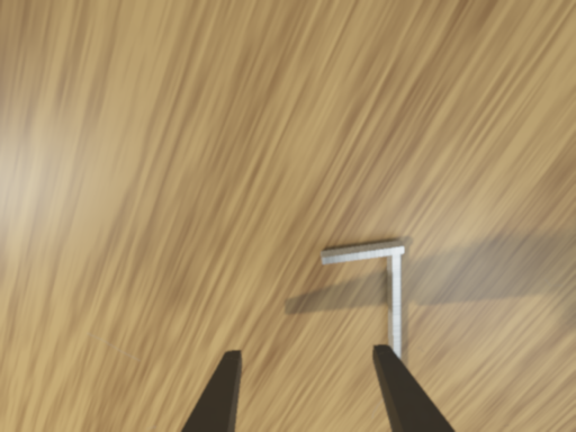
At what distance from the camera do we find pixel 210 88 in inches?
4.31

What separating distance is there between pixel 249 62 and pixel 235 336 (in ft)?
0.363

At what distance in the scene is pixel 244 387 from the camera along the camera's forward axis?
6.38 inches

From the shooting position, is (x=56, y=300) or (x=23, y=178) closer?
(x=23, y=178)

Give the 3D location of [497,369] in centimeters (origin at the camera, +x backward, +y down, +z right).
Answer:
(-16.5, 7.5, 10.2)

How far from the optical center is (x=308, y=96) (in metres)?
0.112

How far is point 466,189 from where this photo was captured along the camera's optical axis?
128 mm

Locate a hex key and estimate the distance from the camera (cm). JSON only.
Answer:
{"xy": [392, 280], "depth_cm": 13.6}

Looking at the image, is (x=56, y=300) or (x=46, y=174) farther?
(x=56, y=300)

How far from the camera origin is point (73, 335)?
14.5 cm

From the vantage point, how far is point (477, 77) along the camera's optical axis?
112 millimetres

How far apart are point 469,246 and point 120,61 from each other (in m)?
0.143

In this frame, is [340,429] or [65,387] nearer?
[65,387]

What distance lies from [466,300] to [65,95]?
0.171 metres

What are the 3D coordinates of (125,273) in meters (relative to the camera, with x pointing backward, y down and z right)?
(-0.135, 0.023, -0.064)

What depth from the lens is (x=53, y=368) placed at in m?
0.152

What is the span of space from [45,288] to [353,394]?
14.5 centimetres

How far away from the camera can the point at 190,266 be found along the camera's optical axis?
13.5cm
